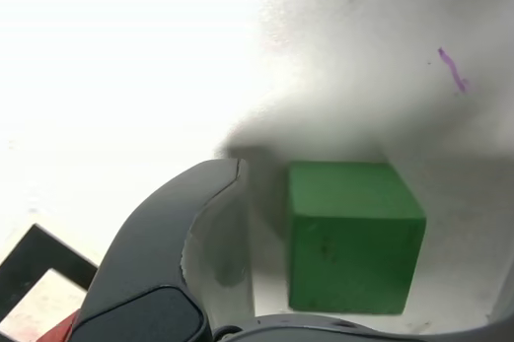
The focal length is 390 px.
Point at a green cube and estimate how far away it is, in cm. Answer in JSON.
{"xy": [356, 217], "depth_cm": 11.4}
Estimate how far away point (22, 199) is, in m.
0.17
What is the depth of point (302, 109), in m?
0.14
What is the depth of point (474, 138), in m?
0.14
